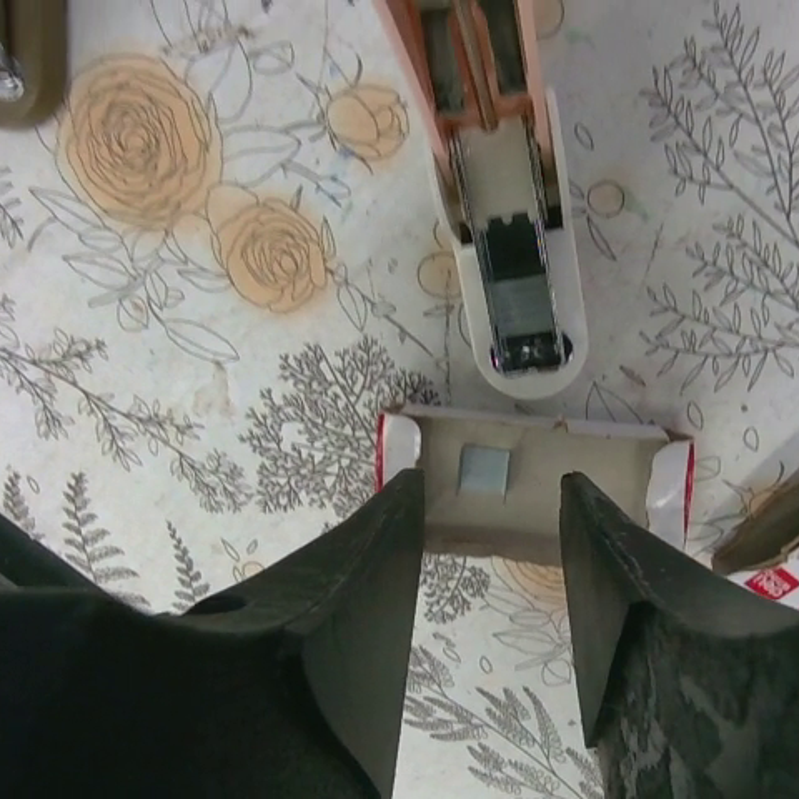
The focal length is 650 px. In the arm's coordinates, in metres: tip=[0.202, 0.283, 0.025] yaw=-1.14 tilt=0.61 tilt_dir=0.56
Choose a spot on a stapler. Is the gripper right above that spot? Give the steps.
Stapler: pixel (466, 57)
Going straight down, the gripper lands at: (498, 460)
Offset right in the picture: about -0.002 m
Offset up in the picture: about 0.087 m
Picture right, in the arm's axes = (cos(yaw), sin(yaw)) = (cos(-1.14), sin(-1.14)) = (0.418, -0.909)
Picture up, in the arm's axes = (-sin(yaw), cos(yaw)) = (0.909, 0.418)
Move = offset right * picture right + offset up * picture up = -0.002 * (0.418, -0.909) + 0.087 * (0.909, 0.418) = (0.078, 0.038) m
New position = tip + move = (0.202, 0.283) + (0.078, 0.038) = (0.280, 0.321) m
Distance to move = sqrt(0.078^2 + 0.038^2) = 0.087 m
Lined up (within 0.02 m)? 0.087 >= 0.02, so no
